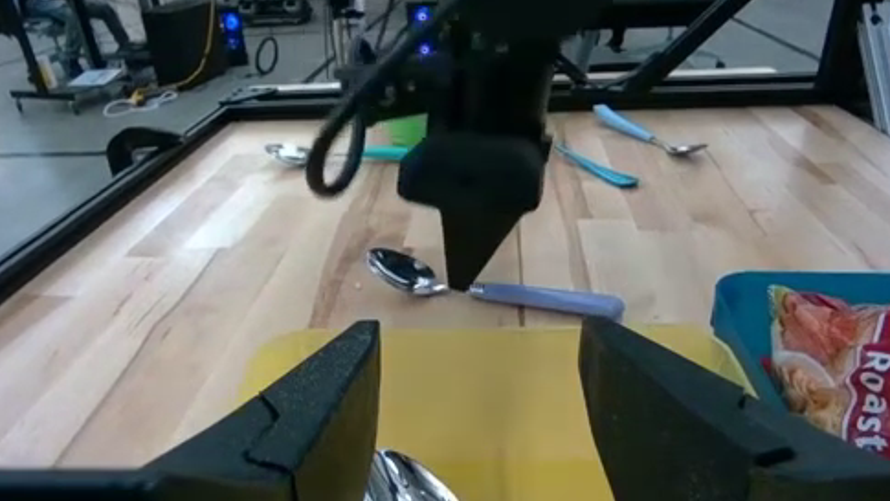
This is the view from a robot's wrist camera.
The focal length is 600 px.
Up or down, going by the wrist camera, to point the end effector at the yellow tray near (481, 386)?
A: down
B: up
A
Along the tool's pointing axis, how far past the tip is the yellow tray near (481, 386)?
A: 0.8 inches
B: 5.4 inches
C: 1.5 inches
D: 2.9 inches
B
